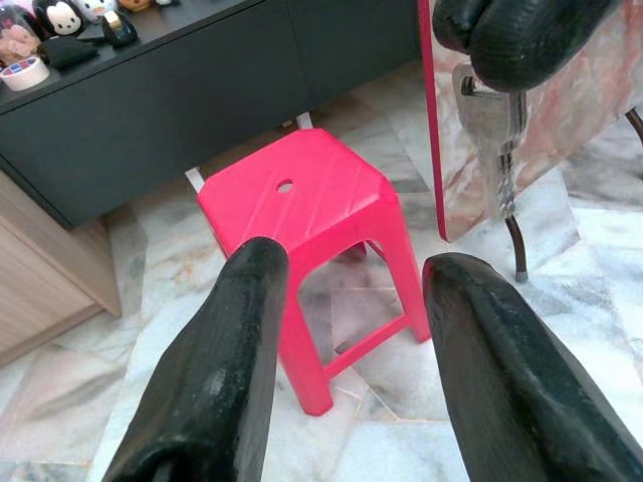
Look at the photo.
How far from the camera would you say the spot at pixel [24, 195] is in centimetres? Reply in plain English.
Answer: Maybe 98.2 centimetres.
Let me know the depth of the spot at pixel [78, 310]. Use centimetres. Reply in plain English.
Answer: 107.8 centimetres.
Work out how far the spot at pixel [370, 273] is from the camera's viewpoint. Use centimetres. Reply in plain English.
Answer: I'd estimate 106.2 centimetres.
